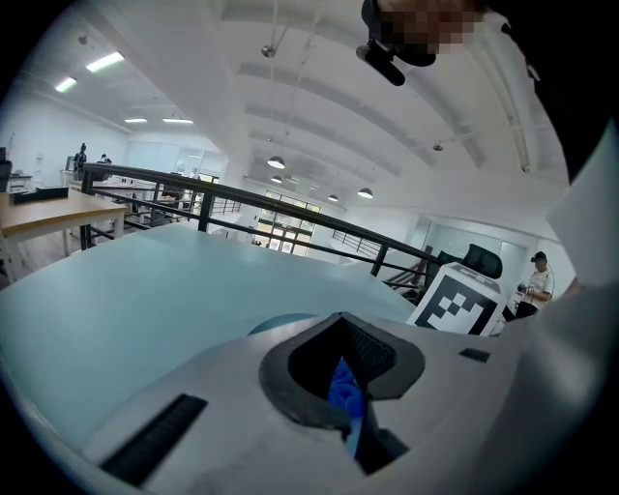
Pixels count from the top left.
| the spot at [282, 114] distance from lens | 3481 millimetres. |
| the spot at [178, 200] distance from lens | 2554 millimetres. |
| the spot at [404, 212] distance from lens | 4656 millimetres. |
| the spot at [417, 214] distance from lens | 4211 millimetres. |
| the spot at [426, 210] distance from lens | 3804 millimetres. |
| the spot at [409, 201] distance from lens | 4398 millimetres. |
